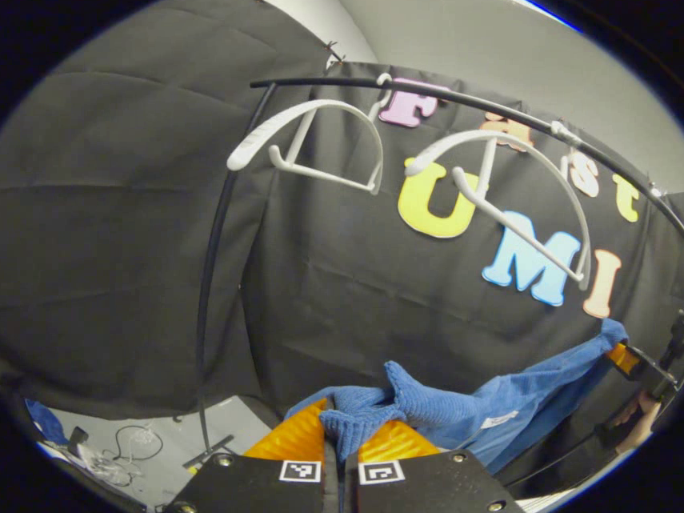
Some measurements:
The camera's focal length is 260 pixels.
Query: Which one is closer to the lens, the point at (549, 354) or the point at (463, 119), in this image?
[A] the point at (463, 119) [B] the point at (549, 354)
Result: B
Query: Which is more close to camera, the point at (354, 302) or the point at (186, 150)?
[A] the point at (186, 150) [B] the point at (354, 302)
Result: A
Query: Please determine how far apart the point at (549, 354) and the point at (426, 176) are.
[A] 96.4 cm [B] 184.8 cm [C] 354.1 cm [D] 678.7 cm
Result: A
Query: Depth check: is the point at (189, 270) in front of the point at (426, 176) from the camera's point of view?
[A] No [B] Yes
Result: B
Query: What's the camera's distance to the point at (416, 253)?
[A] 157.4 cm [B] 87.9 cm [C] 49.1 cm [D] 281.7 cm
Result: B
